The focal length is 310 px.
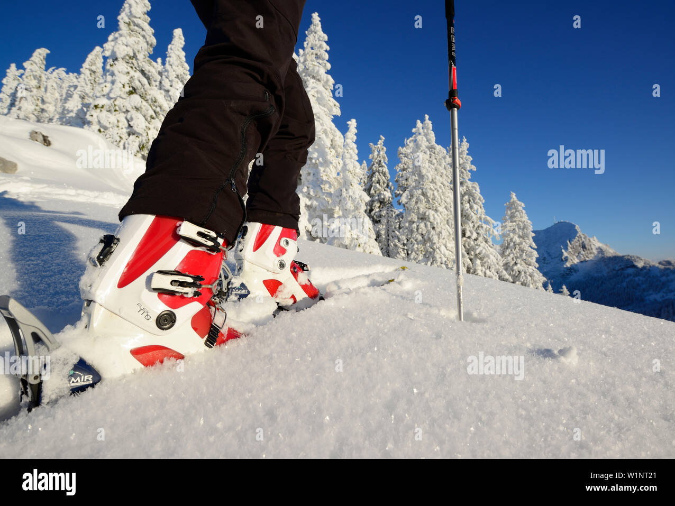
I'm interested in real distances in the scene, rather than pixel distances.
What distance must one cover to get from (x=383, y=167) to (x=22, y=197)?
20.3 metres

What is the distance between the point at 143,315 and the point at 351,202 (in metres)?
15.0

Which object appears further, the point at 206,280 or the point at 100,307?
the point at 206,280

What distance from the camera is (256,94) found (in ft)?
3.36

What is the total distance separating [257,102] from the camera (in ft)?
3.35

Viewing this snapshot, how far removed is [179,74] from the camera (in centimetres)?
2347

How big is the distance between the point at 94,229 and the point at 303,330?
2.82 metres

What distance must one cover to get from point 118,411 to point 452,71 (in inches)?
77.6

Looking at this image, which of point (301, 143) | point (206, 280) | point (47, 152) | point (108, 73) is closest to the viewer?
point (206, 280)

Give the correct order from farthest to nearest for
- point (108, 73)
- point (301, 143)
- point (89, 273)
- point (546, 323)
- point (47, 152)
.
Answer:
point (108, 73) → point (47, 152) → point (301, 143) → point (546, 323) → point (89, 273)

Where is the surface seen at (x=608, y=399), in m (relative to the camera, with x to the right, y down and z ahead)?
(0.73, 0.40, 0.83)

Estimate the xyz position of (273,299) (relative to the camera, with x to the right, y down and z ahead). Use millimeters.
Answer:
(-322, 231, 1562)

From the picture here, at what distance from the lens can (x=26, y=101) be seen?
30.8 m

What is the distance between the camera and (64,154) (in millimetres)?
14585

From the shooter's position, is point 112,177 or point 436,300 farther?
point 112,177

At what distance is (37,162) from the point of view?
507 inches

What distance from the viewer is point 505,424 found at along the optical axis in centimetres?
71

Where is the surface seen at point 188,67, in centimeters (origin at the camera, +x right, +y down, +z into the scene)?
(-1152, -1435, 2406)

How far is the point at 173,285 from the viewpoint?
3.04 ft

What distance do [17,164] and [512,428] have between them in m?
17.2

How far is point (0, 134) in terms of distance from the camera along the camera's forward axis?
1303 cm

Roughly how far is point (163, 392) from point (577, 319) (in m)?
1.92

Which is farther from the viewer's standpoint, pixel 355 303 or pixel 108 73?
pixel 108 73
